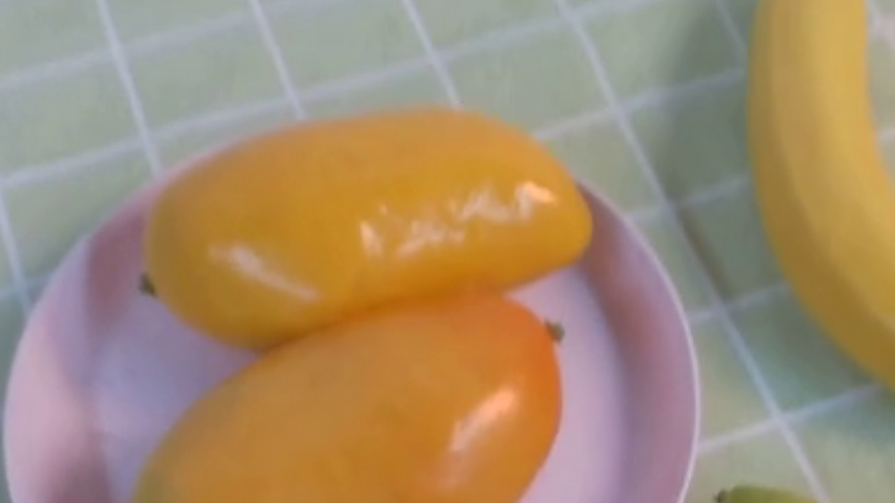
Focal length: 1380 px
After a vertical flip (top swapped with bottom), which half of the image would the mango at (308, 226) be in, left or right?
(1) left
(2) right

(1)

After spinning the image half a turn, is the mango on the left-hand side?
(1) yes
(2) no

(2)

